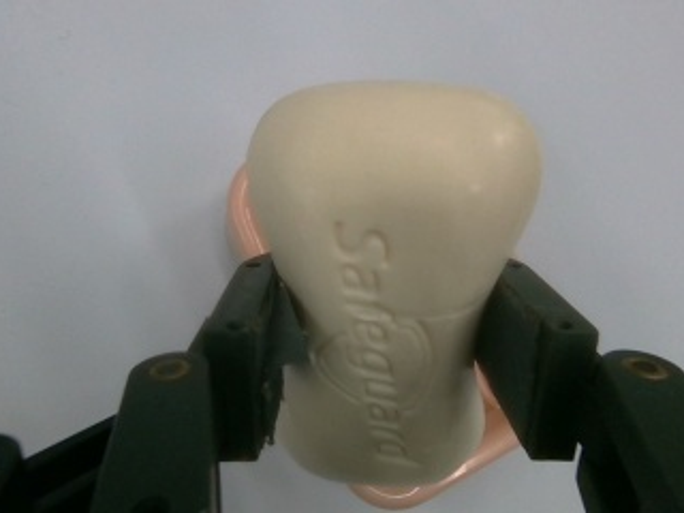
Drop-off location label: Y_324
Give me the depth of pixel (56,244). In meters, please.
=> The depth is 0.167 m.
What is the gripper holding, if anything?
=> The gripper is holding a cream-colored bar of Safeguard soap.
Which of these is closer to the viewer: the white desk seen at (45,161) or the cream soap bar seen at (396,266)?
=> It looks like the cream soap bar is nearer.
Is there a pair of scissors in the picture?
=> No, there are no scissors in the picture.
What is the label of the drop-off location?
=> The drop-off location's label is Y_324.
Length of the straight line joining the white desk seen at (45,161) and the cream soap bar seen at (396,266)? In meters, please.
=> roughly 0.156 m
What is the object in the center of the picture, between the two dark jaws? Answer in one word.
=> Soap
